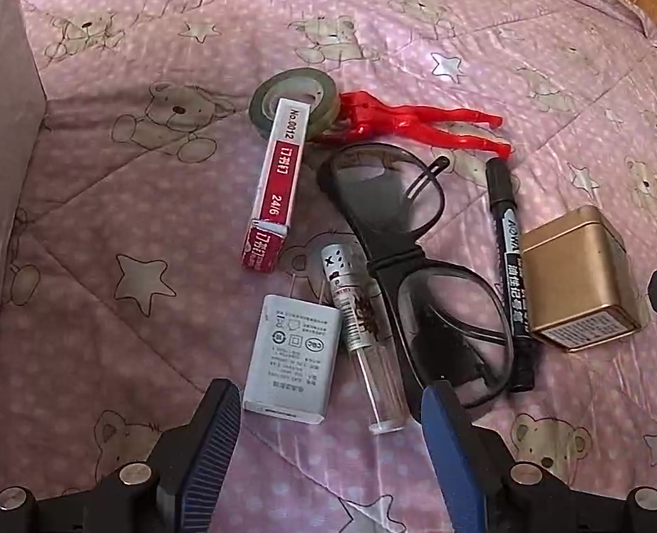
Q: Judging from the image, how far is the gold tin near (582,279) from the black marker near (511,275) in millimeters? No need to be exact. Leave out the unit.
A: 41
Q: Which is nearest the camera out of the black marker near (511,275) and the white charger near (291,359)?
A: white charger
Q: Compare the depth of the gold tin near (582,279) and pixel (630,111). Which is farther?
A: pixel (630,111)
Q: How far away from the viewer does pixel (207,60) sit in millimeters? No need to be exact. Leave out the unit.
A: 248
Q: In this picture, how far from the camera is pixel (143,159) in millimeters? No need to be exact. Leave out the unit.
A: 205
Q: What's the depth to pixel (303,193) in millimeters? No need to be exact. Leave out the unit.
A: 213
